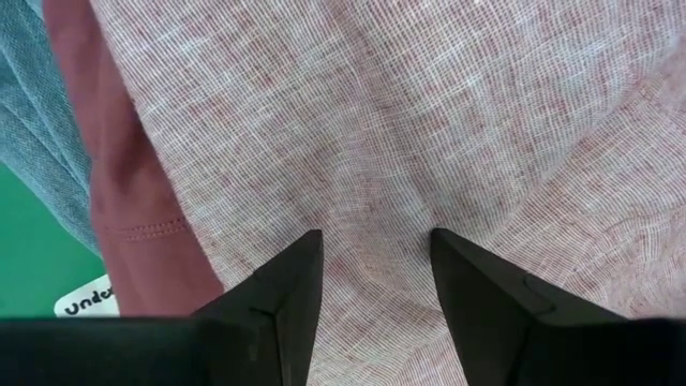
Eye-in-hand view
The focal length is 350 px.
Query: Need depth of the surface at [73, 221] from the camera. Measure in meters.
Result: 0.153m
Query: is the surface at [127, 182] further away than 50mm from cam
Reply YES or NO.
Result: YES
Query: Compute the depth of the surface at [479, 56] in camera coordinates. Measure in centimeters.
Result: 9.1cm
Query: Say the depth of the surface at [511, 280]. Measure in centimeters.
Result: 7.3cm
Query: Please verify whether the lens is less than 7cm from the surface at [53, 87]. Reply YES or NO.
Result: NO
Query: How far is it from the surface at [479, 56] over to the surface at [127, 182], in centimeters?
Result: 11.7cm
